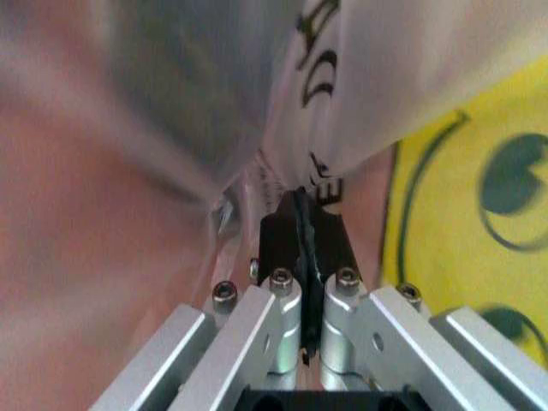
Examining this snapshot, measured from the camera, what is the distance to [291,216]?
118 mm

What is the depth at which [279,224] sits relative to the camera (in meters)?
0.11

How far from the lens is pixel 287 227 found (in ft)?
0.36
